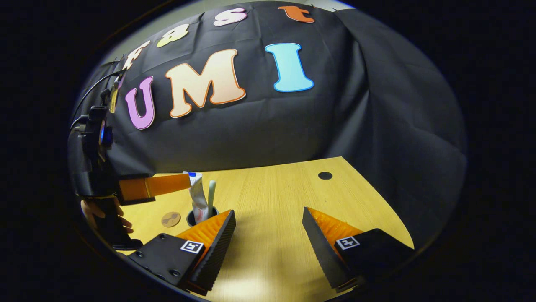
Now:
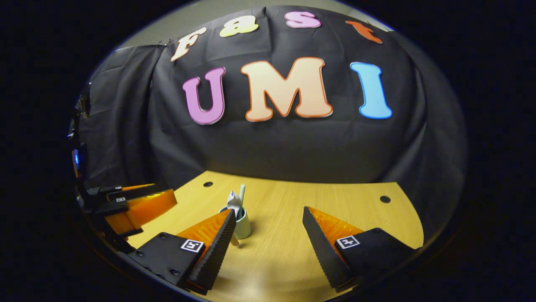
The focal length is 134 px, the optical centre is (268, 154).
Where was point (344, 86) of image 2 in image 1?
[257, 68]
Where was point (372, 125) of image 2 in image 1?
[291, 98]
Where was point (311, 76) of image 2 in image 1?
[223, 66]
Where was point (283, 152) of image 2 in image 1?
[207, 142]
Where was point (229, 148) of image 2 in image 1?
[164, 147]
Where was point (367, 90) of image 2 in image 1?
[282, 67]
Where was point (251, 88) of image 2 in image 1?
[173, 89]
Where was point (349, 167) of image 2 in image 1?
[277, 145]
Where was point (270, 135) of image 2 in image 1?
[193, 128]
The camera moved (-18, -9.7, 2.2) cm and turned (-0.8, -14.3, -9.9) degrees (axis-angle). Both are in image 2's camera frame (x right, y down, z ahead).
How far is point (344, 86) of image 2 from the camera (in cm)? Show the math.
Match in image 1: (257, 68)
Lens distortion: too large to triangulate
Depth by eye ≈ 40.6 cm
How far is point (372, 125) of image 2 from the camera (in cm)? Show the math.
Match in image 1: (291, 98)
Lens distortion: too large to triangulate
Depth by eye ≈ 42.7 cm
